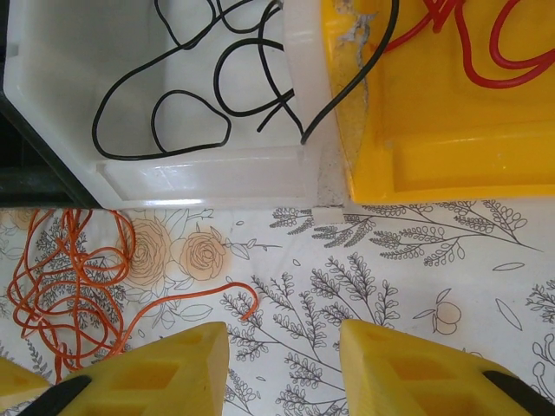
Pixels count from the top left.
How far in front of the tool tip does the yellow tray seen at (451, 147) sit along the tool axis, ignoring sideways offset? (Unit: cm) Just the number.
3.2
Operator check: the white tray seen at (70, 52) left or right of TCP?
left
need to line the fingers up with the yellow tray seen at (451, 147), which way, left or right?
right
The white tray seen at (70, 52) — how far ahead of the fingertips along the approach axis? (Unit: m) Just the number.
0.086
